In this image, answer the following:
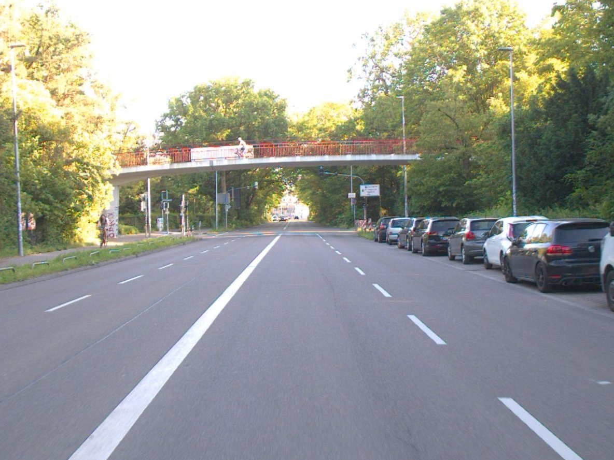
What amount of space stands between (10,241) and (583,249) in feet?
92.2

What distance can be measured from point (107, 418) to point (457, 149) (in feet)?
179

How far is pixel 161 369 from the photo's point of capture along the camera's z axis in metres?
8.39

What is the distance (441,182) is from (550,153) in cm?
1965

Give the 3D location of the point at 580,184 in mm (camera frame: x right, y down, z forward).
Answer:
(10214, -1609, 31218)

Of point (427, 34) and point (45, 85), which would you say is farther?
point (427, 34)

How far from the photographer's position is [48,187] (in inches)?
1725

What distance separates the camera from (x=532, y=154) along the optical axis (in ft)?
122

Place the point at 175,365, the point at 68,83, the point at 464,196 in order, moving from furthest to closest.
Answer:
the point at 464,196, the point at 68,83, the point at 175,365

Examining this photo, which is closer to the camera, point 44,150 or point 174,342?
point 174,342

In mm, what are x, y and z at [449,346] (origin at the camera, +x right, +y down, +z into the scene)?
(1681, 1317, 9934)

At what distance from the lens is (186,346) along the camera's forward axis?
32.3 ft

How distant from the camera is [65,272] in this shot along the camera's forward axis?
85.6 ft

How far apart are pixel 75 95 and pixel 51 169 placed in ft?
29.8

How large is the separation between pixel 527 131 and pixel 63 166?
23.4 m

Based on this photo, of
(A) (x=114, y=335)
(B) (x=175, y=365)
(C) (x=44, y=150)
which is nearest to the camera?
(B) (x=175, y=365)

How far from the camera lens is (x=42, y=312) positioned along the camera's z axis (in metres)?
14.6

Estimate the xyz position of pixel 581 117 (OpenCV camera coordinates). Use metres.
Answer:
(11.06, -4.32, 33.68)

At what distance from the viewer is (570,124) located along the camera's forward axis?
33217mm

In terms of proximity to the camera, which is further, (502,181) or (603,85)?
(502,181)

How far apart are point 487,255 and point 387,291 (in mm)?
8413

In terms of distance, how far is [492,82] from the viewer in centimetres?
7338

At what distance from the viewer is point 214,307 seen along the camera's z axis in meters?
14.0
